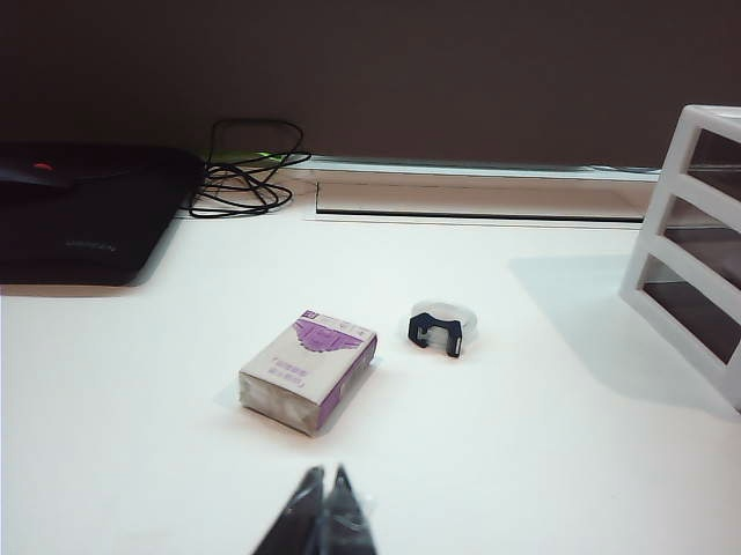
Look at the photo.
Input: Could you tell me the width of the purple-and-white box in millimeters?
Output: 58
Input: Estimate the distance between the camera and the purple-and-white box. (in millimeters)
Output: 298
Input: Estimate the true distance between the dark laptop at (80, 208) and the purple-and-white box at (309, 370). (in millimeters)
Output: 304
